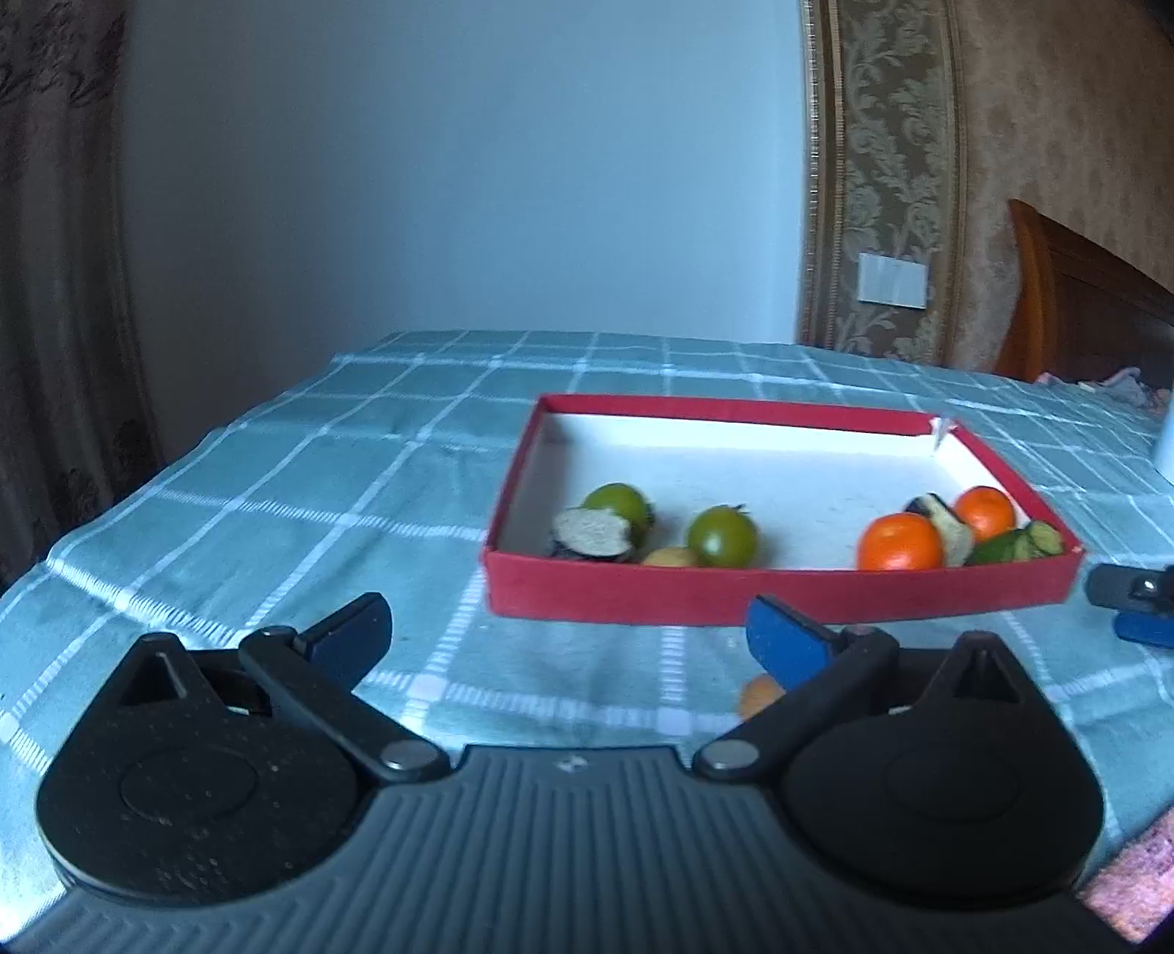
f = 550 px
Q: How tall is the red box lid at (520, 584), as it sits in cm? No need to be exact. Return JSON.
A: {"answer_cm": 3}
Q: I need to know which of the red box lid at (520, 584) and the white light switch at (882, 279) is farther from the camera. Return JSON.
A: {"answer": "white light switch"}
